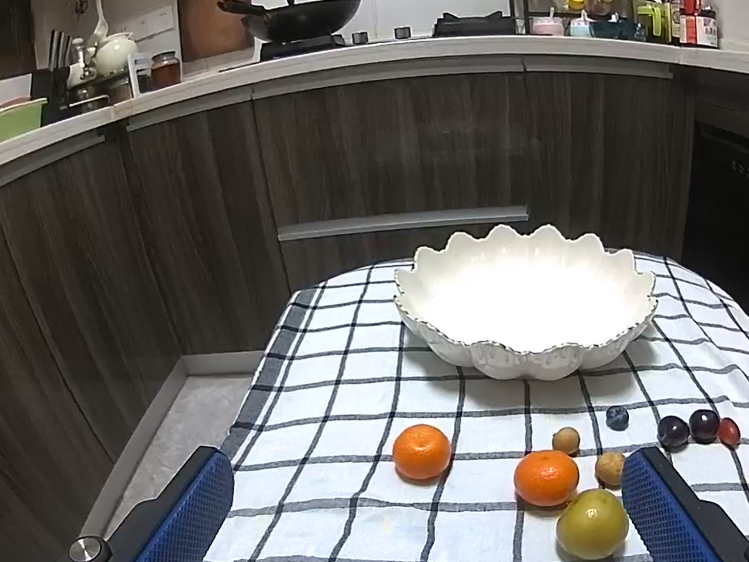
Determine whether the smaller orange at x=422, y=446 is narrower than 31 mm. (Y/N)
N
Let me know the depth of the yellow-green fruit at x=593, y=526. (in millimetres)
The depth is 257 mm.
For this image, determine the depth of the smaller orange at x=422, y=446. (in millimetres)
That's 346 mm.
